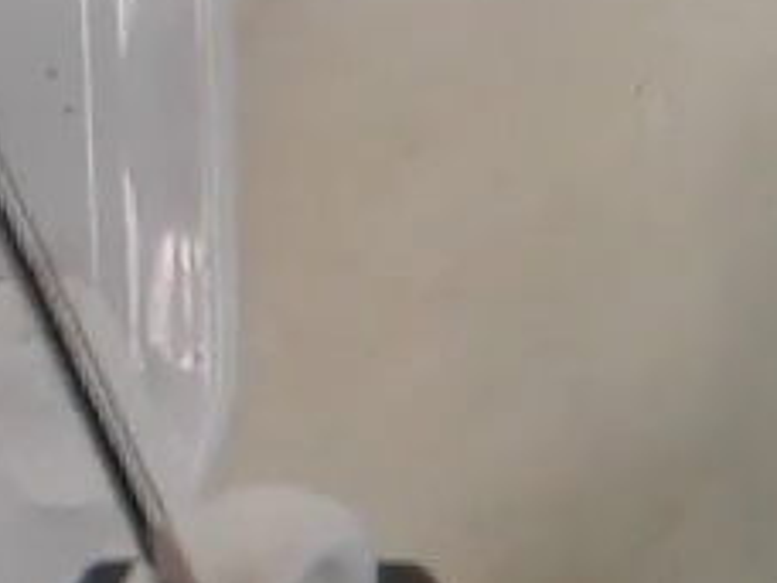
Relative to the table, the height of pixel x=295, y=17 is 0.000 metres.
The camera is 0.162 metres above the table.
